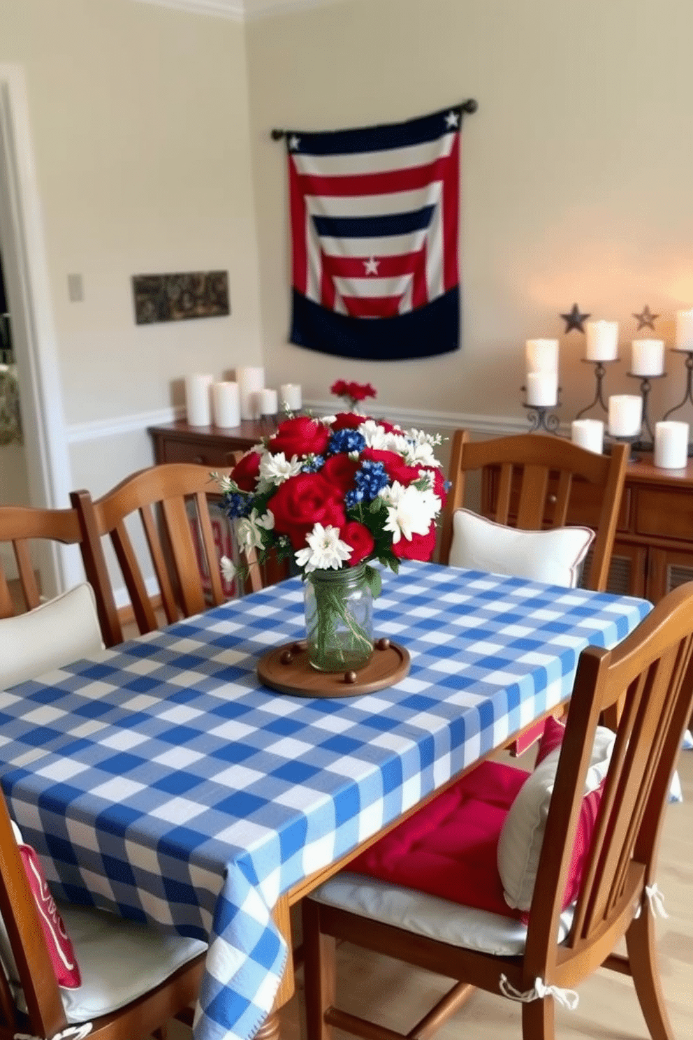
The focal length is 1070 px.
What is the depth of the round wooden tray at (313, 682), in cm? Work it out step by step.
Opposite edges: (257, 672), (410, 666)
Actual span ≈ 26.6 cm
Span in the image = √((410 − 257)² + (672 − 666)²) = 153 px
Distance = focal length × actual span / span in the image = 1070 × 26.6 / 153 = 186.0 cm
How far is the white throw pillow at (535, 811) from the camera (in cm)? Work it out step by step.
Opposite edges: (604, 727), (505, 900)
Actual span ≈ 29.1 cm
Span in the image = √((604 − 505)² + (900 − 727)²) = 199 px
Distance = focal length × actual span / span in the image = 1070 × 29.1 / 199 = 156.5 cm
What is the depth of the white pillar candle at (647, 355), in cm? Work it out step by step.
Opposite edges: (648, 338), (648, 377)
Actual span ≈ 12.6 cm
Span in the image = 377 − 338 = 39 px
Distance = focal length × actual span / span in the image = 1070 × 12.6 / 39 = 345.7 cm
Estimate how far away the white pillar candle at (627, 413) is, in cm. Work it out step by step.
Opposite edges: (625, 394), (625, 437)
Actual span ≈ 13.7 cm
Span in the image = 437 − 394 = 43 px
Distance = focal length × actual span / span in the image = 1070 × 13.7 / 43 = 340.9 cm
